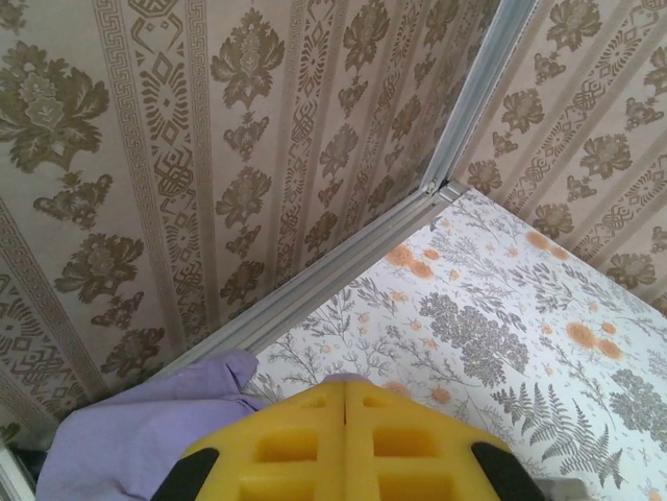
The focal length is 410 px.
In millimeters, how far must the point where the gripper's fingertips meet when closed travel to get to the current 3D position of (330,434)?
27

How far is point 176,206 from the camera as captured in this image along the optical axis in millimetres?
334

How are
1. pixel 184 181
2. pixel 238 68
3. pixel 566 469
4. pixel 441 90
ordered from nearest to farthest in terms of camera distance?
1. pixel 238 68
2. pixel 184 181
3. pixel 566 469
4. pixel 441 90

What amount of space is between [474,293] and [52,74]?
1.743 ft

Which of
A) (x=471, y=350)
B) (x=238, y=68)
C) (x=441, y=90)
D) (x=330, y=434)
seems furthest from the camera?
(x=441, y=90)

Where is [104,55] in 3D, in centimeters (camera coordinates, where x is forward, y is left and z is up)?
(22.1, 12.8, 10.7)

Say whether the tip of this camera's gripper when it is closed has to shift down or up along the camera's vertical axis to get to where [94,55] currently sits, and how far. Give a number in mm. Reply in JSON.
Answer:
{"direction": "up", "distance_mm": 140}

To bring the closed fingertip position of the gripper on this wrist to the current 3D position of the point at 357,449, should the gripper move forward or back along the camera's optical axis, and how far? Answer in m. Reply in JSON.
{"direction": "back", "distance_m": 0.031}

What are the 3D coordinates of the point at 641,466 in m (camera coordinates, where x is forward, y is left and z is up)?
(0.459, -0.347, -0.245)

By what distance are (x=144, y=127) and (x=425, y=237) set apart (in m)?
0.464

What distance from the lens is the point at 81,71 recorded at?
21.7 centimetres

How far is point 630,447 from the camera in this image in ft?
1.547

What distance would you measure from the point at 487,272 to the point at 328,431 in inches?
23.36

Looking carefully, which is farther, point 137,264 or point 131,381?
point 131,381

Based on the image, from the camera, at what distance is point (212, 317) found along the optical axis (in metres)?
0.497

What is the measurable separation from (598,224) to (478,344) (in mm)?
318

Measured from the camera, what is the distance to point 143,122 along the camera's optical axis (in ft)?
0.866

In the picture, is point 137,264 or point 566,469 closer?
point 137,264

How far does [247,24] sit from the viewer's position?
0.278 m

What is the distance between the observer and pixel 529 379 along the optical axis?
0.506 meters

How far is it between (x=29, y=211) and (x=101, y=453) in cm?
25.1

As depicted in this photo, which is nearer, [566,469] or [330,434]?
[330,434]

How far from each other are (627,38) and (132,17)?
593 mm

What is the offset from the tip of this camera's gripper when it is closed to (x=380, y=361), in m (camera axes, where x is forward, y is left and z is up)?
(0.391, -0.050, -0.097)

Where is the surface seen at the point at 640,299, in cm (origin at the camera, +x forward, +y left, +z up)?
(66.3, -50.1, -7.9)

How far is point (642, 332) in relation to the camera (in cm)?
59.6

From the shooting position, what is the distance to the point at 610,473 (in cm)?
44.6
